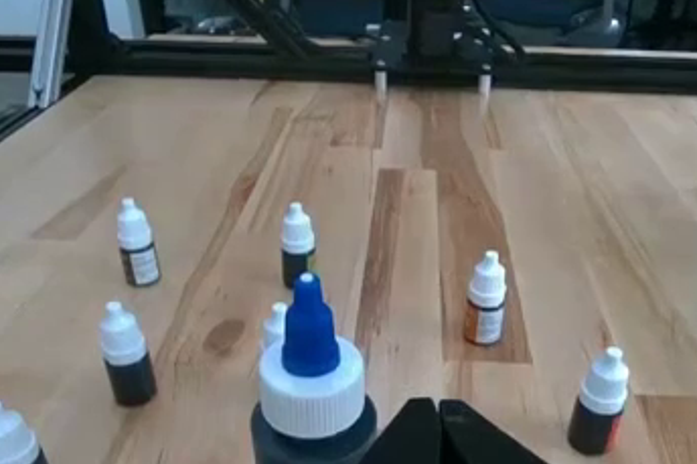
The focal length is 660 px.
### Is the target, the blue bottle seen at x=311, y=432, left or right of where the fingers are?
Left

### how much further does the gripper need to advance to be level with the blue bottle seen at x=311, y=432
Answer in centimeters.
5.0cm

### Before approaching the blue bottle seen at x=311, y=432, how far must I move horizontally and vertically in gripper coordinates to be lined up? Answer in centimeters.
2.8cm left, 3.1cm down

